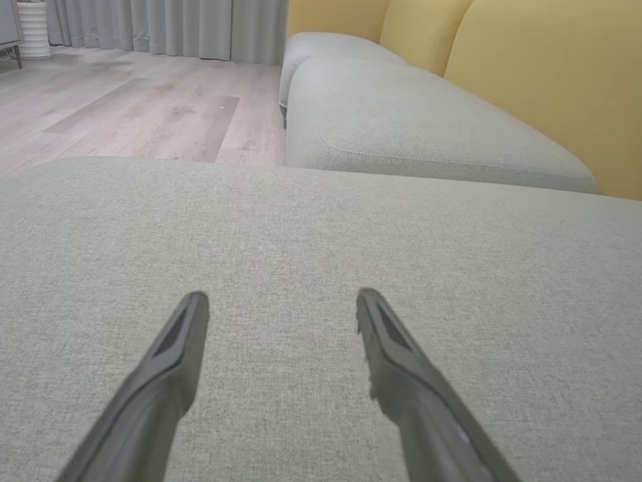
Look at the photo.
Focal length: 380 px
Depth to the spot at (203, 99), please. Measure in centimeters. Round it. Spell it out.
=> Two hundred twenty-three centimetres.
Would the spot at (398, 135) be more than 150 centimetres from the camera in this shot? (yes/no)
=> No.
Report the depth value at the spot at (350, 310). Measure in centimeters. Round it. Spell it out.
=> Twenty-five centimetres.
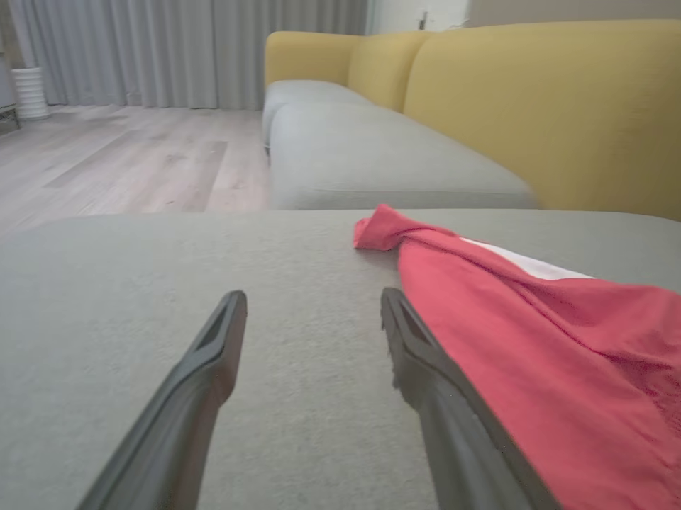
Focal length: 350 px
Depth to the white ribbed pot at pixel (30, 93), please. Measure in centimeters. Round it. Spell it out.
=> Two hundred forty-seven centimetres.
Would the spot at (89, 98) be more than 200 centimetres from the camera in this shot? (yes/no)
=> Yes.
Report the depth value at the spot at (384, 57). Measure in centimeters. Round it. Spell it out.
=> One hundred ninety-two centimetres.
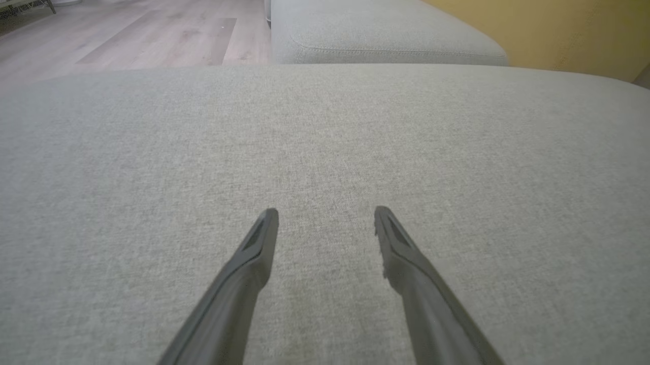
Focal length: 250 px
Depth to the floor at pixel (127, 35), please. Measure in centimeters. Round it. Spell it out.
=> One hundred fifty-one centimetres.
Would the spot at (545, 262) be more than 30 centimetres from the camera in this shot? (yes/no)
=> No.
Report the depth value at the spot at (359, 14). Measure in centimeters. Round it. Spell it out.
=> Fifty-nine centimetres.
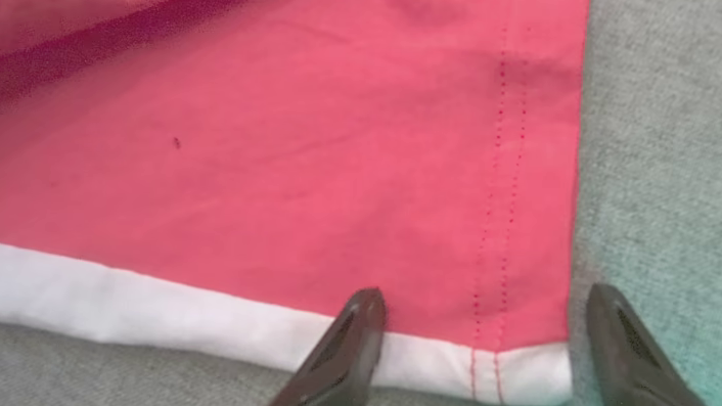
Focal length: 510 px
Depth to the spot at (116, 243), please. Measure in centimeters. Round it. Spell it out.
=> Thirteen centimetres.
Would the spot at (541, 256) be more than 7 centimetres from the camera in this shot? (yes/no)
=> Yes.
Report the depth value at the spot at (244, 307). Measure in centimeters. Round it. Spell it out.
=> Eleven centimetres.
